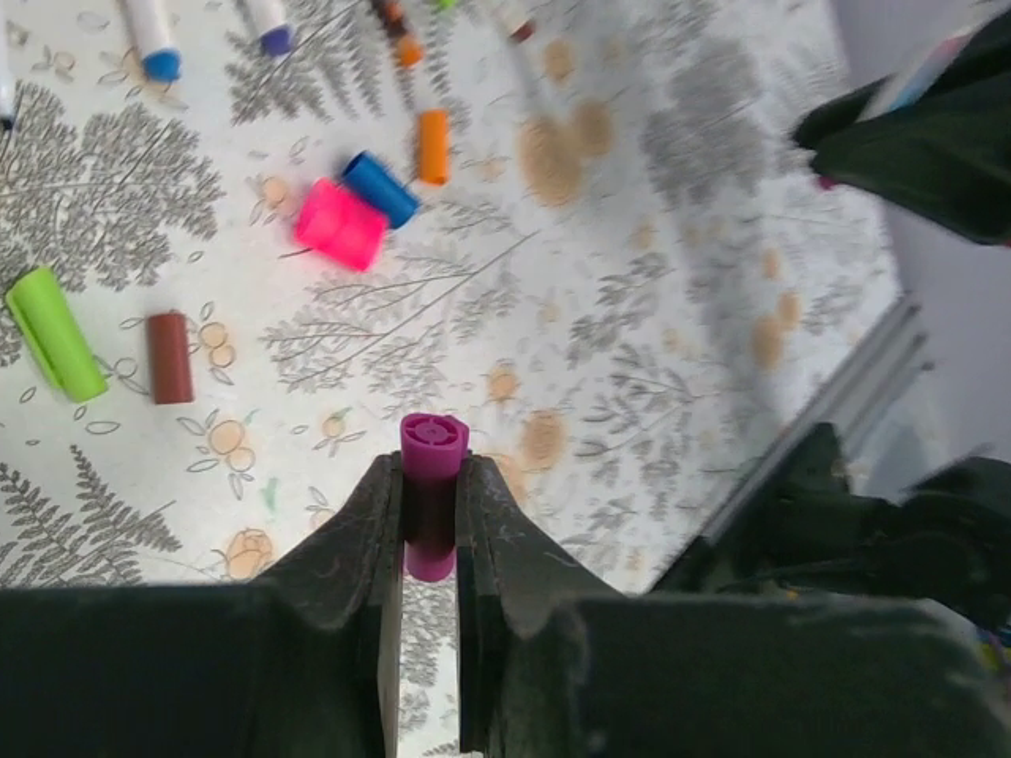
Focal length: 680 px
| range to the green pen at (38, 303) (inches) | 8 |
